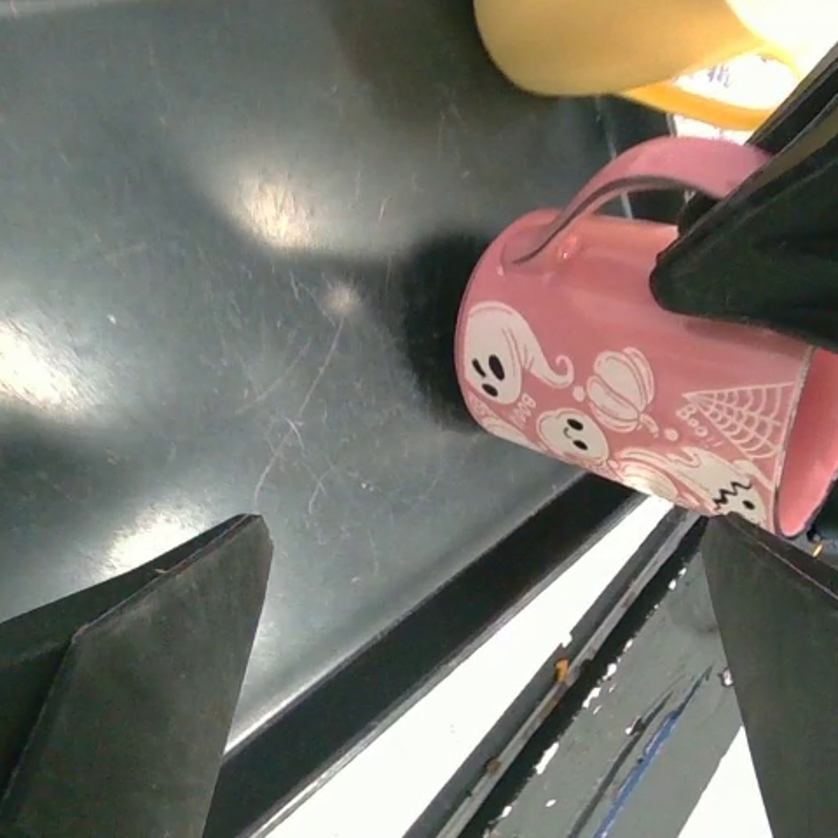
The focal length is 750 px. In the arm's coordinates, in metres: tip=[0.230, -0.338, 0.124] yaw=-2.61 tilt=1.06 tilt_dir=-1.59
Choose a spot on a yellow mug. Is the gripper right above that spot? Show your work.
Yellow mug: pixel (571, 48)
Where the gripper would land: (247, 477)
Gap right in the picture: about 0.093 m
Gap up in the picture: about 0.145 m
Picture right, in the arm's axes = (cos(yaw), sin(yaw)) = (cos(-2.61), sin(-2.61)) = (-0.862, -0.507)
Picture up, in the arm's axes = (-sin(yaw), cos(yaw)) = (0.507, -0.862)
Move = gap right * picture right + gap up * picture up = 0.093 * (-0.862, -0.507) + 0.145 * (0.507, -0.862) = (-0.007, -0.172) m
Goal = tip + move = (0.230, -0.338) + (-0.007, -0.172) = (0.223, -0.510) m
Distance to move = sqrt((-0.007)^2 + (-0.172)^2) = 0.172 m
Lined up (within 0.02 m)? 0.172 >= 0.02, so no
